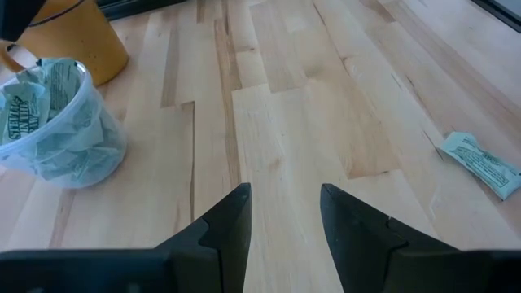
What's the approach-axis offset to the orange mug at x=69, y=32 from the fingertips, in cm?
Around 23.1 cm forward.
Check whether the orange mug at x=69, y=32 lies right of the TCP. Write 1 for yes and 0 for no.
0
